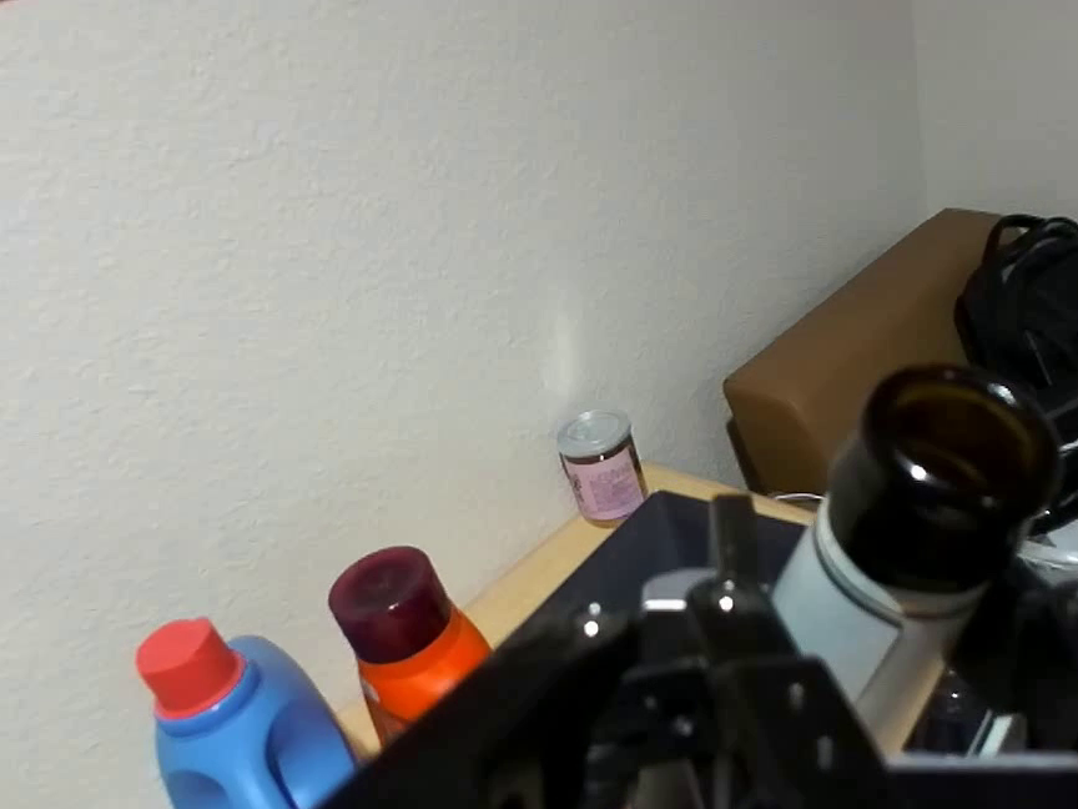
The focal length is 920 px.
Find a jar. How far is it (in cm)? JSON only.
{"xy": [599, 457], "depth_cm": 102.2}
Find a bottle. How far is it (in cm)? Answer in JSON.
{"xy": [255, 757], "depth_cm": 57.5}
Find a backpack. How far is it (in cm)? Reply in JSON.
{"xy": [1053, 328], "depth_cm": 117.4}
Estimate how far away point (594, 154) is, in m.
1.018
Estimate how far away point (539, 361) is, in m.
1.027
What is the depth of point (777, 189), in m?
1.263
